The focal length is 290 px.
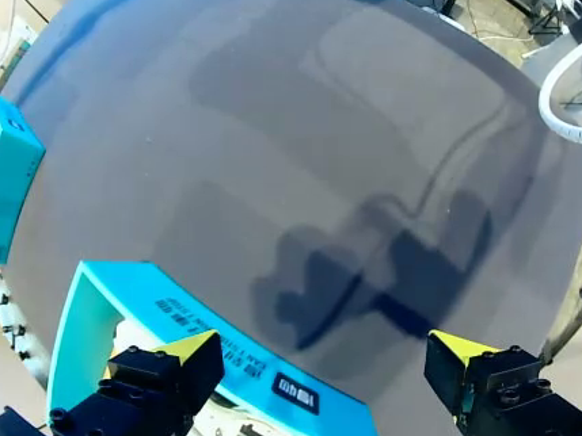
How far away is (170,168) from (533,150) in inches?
23.11

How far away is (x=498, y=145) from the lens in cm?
35.3

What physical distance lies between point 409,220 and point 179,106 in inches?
15.23

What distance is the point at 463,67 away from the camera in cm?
37.8

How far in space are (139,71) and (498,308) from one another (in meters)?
0.731

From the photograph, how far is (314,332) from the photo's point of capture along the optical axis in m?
0.343

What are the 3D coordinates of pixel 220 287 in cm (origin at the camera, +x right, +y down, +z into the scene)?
(-9.5, 9.1, 36.4)

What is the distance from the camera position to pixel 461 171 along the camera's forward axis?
1.160ft

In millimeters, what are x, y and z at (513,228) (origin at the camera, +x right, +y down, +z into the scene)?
(327, 13, 332)

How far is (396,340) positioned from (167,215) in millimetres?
358

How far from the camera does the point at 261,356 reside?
31.3cm

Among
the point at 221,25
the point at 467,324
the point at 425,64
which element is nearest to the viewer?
the point at 467,324

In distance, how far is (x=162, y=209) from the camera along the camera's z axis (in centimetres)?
39.0

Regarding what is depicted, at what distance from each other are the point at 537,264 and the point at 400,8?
0.517 m

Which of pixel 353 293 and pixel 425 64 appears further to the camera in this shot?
pixel 425 64

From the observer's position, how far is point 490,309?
0.319 meters

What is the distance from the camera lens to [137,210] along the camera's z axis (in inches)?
15.55

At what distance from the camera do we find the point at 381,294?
0.341m

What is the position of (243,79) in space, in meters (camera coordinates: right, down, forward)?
(-0.079, -0.217, 0.410)

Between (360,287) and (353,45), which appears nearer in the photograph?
(360,287)

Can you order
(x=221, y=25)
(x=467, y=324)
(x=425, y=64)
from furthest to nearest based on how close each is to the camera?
(x=221, y=25), (x=425, y=64), (x=467, y=324)

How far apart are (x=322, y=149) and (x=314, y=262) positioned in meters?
0.150

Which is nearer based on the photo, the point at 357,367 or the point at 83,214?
the point at 357,367
